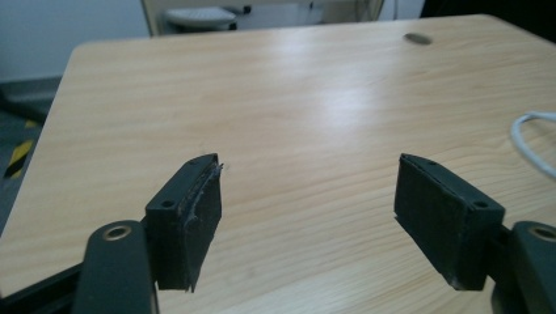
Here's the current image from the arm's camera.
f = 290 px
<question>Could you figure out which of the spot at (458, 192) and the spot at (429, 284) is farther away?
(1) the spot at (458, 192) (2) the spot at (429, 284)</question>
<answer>(2) the spot at (429, 284)</answer>
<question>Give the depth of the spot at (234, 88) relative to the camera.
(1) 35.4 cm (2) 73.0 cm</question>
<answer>(1) 35.4 cm</answer>
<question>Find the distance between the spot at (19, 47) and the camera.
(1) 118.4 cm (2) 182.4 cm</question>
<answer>(1) 118.4 cm</answer>
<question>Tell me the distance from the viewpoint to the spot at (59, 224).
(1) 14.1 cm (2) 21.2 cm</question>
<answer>(2) 21.2 cm</answer>
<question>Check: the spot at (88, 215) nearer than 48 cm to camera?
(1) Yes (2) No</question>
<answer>(1) Yes</answer>
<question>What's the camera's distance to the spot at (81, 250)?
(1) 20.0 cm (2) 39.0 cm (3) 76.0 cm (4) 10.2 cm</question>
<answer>(1) 20.0 cm</answer>
